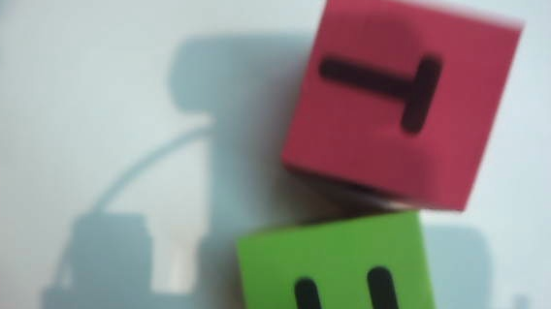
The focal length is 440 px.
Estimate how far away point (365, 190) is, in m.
0.132
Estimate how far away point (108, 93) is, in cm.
17.9
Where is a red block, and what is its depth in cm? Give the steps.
Position in the image: (405, 81)
Endpoints: (307, 68), (492, 122)
Span in the image = √((492 − 307)² + (122 − 68)²) = 193 px
True span ≈ 5.0 cm
Depth = focal length × true span / span in the image = 440 × 5.0 / 193 = 11.4 cm
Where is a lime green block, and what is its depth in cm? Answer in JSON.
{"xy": [336, 254], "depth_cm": 12.1}
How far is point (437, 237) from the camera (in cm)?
16.3
